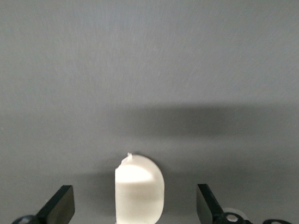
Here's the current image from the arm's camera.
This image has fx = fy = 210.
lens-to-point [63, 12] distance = 18.8 cm
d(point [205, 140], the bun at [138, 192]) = 7.7 cm
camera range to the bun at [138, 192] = 18.0 cm
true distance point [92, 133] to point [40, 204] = 9.9 cm
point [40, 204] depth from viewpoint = 21.7 cm
